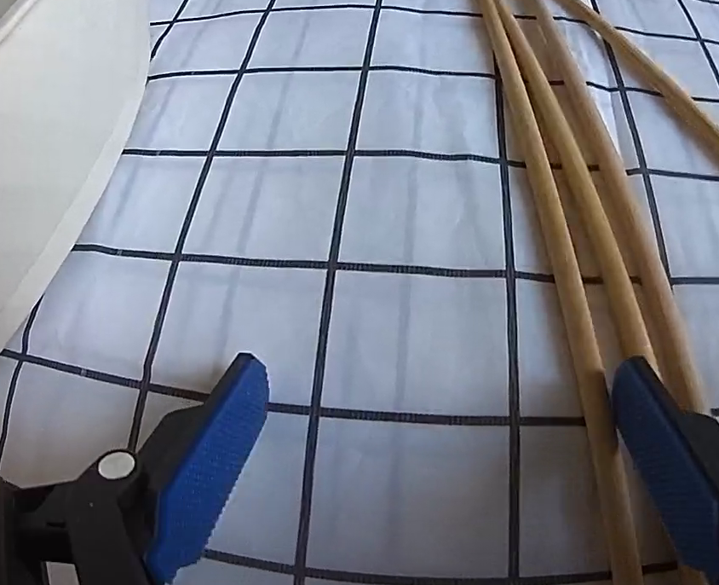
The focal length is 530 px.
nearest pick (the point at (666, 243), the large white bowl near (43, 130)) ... large white bowl near (43, 130)
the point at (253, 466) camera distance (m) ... 0.12
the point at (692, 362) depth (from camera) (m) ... 0.12
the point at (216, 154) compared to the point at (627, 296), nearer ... point at (627, 296)
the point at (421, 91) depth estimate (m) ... 0.17
